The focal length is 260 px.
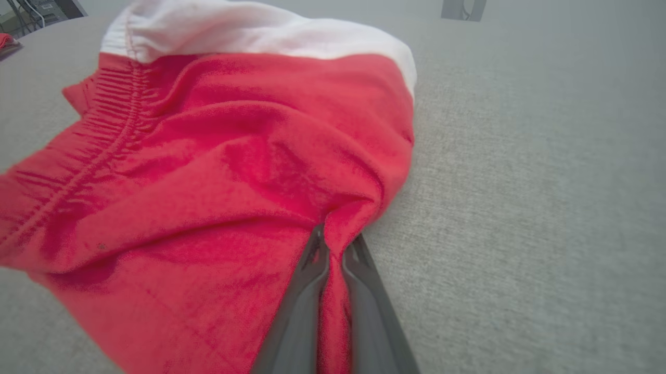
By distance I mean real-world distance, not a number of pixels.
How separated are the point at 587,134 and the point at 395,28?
0.523ft

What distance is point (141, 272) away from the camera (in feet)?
0.313

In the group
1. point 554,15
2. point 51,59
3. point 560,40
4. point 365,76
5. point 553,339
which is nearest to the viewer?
point 553,339

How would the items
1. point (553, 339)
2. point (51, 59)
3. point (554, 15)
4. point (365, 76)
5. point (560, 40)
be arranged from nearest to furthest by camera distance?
point (553, 339) < point (365, 76) < point (560, 40) < point (51, 59) < point (554, 15)

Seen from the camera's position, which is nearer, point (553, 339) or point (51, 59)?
point (553, 339)

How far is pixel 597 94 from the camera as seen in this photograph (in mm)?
138

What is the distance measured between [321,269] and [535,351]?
71mm

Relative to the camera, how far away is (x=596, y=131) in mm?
121

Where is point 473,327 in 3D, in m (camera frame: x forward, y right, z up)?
(0.082, 0.046, -0.039)

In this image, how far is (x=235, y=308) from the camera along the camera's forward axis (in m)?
0.085

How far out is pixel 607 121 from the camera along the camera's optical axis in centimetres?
12.4

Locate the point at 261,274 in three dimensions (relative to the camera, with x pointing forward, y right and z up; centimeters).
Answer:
(9.0, -2.5, -2.3)

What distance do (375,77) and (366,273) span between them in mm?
79

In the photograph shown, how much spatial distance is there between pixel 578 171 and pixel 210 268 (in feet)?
0.519

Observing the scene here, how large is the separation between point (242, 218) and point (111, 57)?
12.3cm

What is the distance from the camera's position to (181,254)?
3.87 inches

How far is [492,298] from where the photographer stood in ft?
0.280

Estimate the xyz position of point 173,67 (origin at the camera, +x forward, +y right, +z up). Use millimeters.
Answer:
(131, -83, 74)

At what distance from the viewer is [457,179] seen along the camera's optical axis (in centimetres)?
11.1

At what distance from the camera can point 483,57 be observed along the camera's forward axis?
0.553 ft

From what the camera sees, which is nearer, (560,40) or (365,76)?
(365,76)

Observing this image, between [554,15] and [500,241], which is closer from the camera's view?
[500,241]

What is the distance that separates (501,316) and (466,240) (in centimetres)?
2.7
